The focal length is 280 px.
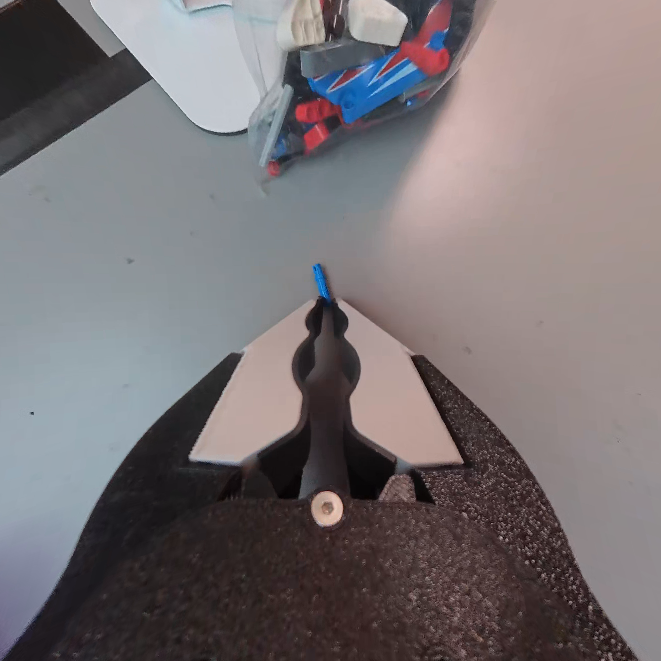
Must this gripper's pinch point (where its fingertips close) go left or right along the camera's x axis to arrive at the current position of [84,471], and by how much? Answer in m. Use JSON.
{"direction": "left", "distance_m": 0.122}

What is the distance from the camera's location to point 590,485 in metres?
0.137

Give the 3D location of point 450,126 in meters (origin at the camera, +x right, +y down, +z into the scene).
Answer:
(0.076, -0.129, 0.176)

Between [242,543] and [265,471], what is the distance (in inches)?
0.74

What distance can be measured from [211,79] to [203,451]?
0.741 feet

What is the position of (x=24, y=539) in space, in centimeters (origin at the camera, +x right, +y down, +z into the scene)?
(-14.5, 9.9, 13.1)

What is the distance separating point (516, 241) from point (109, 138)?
0.257 m

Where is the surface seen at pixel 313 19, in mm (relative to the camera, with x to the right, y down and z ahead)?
(-7, -125, 112)

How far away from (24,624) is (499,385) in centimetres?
25.0

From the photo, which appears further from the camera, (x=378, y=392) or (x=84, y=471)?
(x=84, y=471)

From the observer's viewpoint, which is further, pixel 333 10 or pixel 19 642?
pixel 333 10

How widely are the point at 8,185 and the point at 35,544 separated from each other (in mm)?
199

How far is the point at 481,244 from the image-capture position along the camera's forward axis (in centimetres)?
16.2

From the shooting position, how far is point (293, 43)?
0.108m

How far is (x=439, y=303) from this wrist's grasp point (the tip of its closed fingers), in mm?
61

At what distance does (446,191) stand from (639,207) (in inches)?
4.52

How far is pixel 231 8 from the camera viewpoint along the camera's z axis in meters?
0.188

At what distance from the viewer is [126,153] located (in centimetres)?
17.2

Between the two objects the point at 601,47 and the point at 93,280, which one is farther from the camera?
the point at 601,47

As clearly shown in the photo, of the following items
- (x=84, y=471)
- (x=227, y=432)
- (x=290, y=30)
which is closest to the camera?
(x=227, y=432)

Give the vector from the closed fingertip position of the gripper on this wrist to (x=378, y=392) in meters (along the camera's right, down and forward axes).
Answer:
(0.014, 0.033, -0.071)

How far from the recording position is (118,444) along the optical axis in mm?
140

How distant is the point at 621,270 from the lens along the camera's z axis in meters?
0.158

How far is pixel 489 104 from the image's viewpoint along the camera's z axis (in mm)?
179

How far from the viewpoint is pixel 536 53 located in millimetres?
187

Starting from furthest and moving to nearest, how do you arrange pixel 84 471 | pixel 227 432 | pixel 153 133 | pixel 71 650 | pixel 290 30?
pixel 153 133
pixel 84 471
pixel 290 30
pixel 227 432
pixel 71 650

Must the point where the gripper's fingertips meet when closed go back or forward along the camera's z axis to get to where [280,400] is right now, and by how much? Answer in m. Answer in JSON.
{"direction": "back", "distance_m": 0.074}
